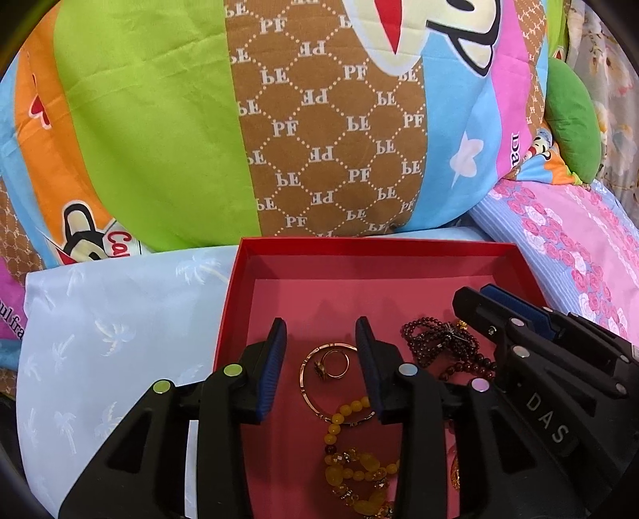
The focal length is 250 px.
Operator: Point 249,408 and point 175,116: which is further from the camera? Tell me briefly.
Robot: In this photo, of point 249,408 and point 175,116, the more distant one is point 175,116.
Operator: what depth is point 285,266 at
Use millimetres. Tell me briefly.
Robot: The camera sees point 285,266 at a depth of 190 mm.
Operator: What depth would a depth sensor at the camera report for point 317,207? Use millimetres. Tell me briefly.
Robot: The camera is separated from point 317,207 by 192 mm.
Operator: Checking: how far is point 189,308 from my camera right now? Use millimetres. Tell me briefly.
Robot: The range from the camera to point 189,308 is 182 mm.
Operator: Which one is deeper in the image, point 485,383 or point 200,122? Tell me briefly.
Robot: For point 200,122 versus point 485,383, the deeper object is point 200,122.
